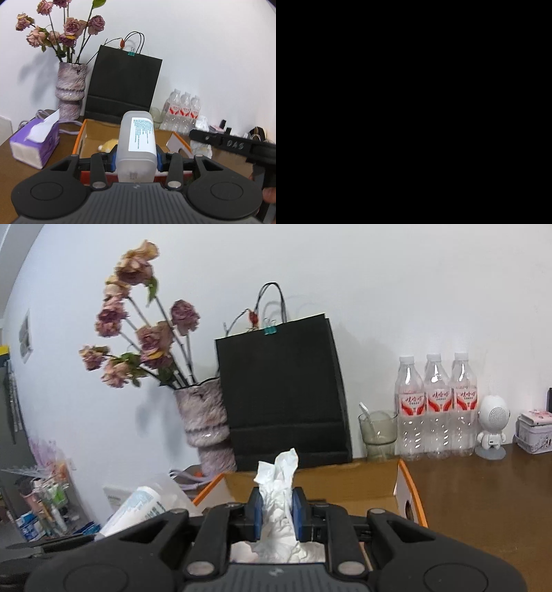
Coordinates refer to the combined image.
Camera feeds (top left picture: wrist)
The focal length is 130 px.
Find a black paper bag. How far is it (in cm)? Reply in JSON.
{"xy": [122, 86], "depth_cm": 47.3}
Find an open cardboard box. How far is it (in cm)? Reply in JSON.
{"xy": [80, 137], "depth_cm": 29.8}
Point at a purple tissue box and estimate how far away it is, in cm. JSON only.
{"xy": [34, 139], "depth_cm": 20.8}
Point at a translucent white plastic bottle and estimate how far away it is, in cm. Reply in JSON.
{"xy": [136, 143], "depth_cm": 12.1}
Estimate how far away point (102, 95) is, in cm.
47.0
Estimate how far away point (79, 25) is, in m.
0.292
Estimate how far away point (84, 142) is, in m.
0.369
